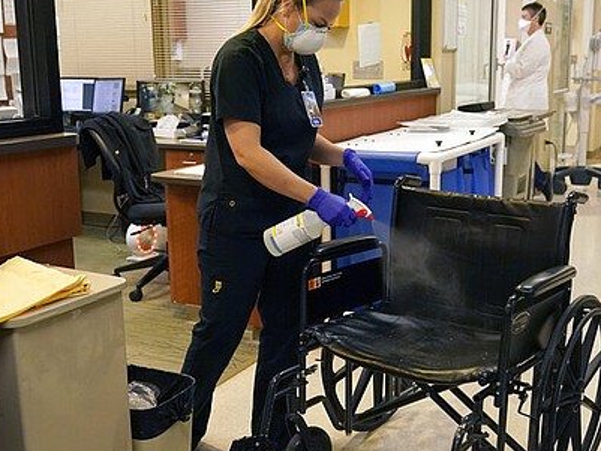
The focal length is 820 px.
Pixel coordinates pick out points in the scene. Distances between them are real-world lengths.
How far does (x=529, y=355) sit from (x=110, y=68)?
4889 millimetres

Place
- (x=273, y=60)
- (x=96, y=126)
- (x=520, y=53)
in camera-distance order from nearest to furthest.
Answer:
(x=273, y=60) → (x=96, y=126) → (x=520, y=53)

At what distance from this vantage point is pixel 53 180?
2556 millimetres

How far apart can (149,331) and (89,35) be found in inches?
127

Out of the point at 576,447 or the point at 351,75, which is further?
the point at 351,75

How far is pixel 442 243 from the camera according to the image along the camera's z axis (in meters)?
2.48

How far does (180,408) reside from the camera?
2.31m

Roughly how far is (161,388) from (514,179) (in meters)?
3.55

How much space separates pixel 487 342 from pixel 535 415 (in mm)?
246

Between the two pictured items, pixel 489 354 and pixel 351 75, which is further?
pixel 351 75

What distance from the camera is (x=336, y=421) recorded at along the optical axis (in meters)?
2.48

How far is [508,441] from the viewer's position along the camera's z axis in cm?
214

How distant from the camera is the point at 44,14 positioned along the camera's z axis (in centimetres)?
255

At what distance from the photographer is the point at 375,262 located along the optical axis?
2.59 m

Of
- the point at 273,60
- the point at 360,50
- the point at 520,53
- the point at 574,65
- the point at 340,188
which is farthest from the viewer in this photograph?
the point at 574,65

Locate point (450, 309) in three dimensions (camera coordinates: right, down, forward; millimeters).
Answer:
(454, 254, 2469)

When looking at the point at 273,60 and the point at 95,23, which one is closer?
the point at 273,60

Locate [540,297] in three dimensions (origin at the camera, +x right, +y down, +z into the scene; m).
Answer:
(0.63, 0.19, 2.12)

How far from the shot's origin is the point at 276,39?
236 cm

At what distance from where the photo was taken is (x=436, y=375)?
2034 millimetres

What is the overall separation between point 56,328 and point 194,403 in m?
0.69

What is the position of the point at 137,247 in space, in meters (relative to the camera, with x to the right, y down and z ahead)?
(-0.96, 0.13, 4.88)

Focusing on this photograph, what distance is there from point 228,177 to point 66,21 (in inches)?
182
